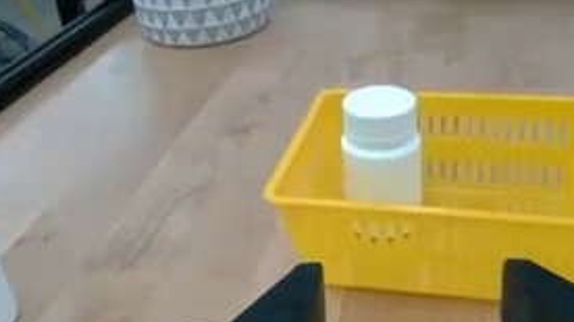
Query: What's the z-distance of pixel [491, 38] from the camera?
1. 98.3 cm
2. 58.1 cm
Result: 2. 58.1 cm
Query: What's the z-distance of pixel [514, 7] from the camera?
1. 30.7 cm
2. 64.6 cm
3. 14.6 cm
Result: 2. 64.6 cm
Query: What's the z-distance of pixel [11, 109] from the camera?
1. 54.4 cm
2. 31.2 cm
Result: 1. 54.4 cm
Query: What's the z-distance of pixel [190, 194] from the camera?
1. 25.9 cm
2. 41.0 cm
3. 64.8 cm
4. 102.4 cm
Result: 2. 41.0 cm
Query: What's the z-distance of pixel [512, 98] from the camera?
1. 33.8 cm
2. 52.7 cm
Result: 1. 33.8 cm
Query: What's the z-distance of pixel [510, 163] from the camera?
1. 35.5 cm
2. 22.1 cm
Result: 1. 35.5 cm
